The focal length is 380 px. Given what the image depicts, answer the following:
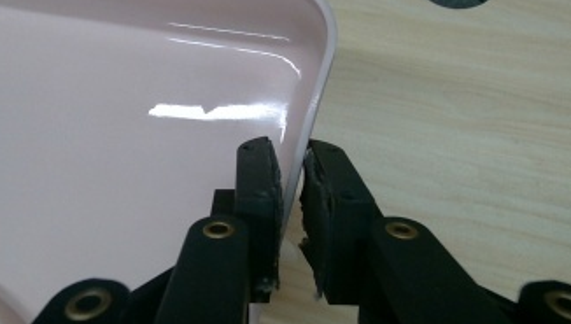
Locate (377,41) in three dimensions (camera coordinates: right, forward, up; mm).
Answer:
(58, 245, 77)

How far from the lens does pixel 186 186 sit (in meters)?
0.16

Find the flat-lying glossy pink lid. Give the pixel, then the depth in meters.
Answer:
[83, 112], 0.173 meters

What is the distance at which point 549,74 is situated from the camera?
22.5 cm

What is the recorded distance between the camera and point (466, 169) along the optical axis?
0.706ft

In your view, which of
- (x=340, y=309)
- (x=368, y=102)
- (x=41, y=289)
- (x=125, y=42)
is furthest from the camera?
(x=368, y=102)

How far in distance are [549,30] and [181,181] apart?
0.749ft

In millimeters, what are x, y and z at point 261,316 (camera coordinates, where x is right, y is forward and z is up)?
(-13, 204, -82)

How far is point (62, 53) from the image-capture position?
18.1 cm

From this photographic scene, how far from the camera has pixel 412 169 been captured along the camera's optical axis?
0.717ft

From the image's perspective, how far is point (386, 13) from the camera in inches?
9.86

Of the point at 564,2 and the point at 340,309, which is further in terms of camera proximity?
the point at 564,2

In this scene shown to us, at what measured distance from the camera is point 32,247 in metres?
0.16

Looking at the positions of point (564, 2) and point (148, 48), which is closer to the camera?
point (148, 48)

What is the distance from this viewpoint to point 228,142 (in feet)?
0.53

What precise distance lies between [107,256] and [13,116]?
8.8 cm

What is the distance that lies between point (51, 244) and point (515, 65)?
0.26 meters
